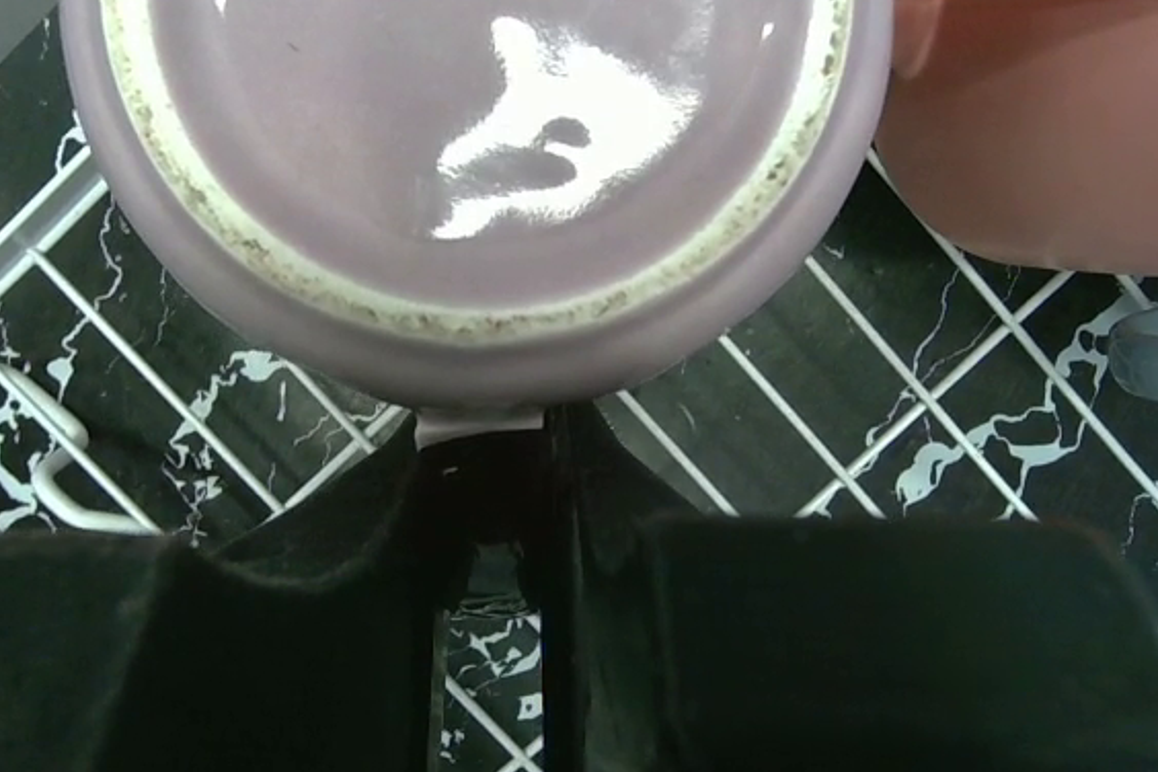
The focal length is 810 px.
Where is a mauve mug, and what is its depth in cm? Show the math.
Location: (458, 74)
Opposite edges: (83, 124), (875, 124)
Apparent size = 875 − 83 = 792 px
True size ≈ 8.1 cm
Distance from the camera = focal length × true size / apparent size = 810 × 8.1 / 792 = 8.3 cm
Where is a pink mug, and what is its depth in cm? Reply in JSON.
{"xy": [1044, 113], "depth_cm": 12.5}
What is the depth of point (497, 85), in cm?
8.2
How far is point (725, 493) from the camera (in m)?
0.24
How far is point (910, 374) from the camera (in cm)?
23.0
